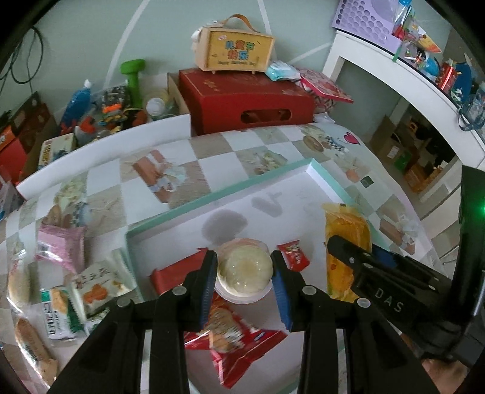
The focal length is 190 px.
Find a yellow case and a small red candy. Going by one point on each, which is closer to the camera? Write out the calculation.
Yellow case: at (233, 50), depth ≈ 37.1 cm
Small red candy: at (292, 256), depth ≈ 20.1 cm
Comparison: 20.1 < 37.1
Answer: small red candy
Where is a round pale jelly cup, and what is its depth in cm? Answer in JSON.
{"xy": [243, 274], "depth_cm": 10.8}
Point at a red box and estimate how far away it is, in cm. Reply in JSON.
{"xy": [245, 103], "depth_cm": 37.6}
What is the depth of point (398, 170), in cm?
127.9
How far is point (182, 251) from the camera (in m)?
0.20
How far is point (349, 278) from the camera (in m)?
0.14
